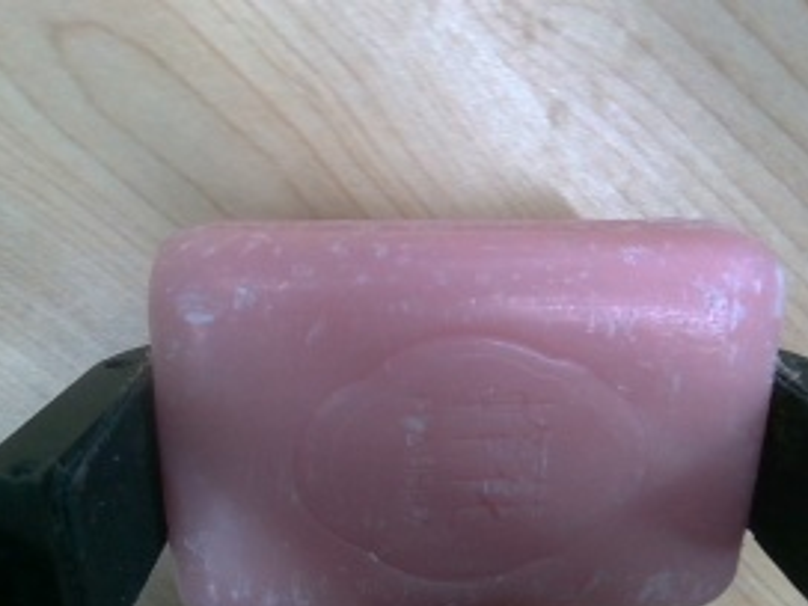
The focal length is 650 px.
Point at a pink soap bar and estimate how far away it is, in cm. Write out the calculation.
Position in the image: (464, 393)
Edges: (161, 426), (761, 426)
Span in the image = 761 - 161 = 600 px
Actual span: about 6.8 cm
Distance from the camera = focal length * actual span / span in the image = 650 * 6.8 / 600 = 7.4 cm
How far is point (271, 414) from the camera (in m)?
0.069
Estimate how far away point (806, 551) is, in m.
0.075
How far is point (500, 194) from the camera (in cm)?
11.2
